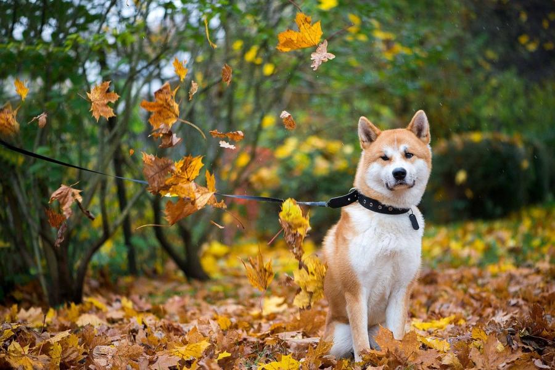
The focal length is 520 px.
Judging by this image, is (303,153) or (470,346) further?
(303,153)

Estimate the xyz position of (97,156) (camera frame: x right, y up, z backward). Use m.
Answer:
(-1.89, 0.30, -5.41)

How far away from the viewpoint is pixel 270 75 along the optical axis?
683 cm

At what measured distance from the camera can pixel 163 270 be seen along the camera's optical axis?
291 inches

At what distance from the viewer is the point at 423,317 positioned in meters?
4.22

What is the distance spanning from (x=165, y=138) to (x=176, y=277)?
456 centimetres

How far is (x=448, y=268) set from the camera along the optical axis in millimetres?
6488

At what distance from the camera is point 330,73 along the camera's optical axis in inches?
291

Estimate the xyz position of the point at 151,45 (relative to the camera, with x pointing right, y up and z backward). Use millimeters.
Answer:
(-1350, 1496, -5520)

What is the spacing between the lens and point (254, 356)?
3.13 m

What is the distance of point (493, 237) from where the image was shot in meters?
7.95

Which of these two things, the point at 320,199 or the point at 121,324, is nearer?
the point at 121,324

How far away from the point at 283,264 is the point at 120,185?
9.93ft

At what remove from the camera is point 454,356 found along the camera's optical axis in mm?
2689

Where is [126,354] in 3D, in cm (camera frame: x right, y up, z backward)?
(-84, -94, -286)

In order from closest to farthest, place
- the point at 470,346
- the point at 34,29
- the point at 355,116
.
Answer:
1. the point at 470,346
2. the point at 34,29
3. the point at 355,116

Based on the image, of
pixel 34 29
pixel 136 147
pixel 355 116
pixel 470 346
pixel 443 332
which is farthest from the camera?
pixel 355 116

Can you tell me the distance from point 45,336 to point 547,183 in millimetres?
9817

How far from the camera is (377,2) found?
7.37m

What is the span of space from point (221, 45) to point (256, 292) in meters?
3.53

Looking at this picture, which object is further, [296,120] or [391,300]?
[296,120]

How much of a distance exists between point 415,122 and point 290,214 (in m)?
0.95

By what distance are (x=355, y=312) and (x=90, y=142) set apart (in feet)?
12.2
